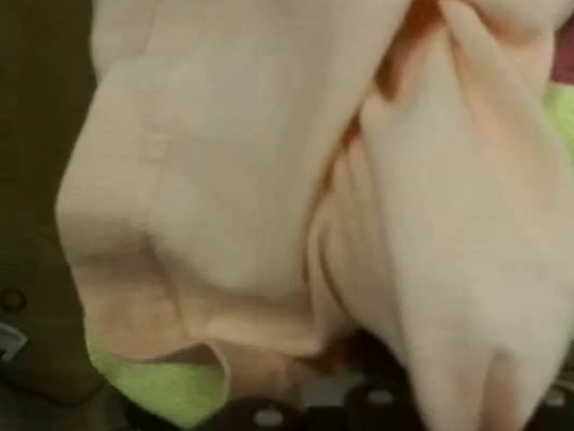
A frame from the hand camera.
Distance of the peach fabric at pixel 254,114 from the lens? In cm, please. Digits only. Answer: 13.2
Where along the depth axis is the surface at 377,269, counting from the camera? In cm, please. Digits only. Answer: 12.5
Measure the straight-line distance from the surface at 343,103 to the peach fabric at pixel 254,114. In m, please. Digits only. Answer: 0.015
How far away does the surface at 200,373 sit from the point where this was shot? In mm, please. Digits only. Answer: 147
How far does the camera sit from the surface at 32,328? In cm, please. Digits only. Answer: 91.8
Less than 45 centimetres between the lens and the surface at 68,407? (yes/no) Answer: no
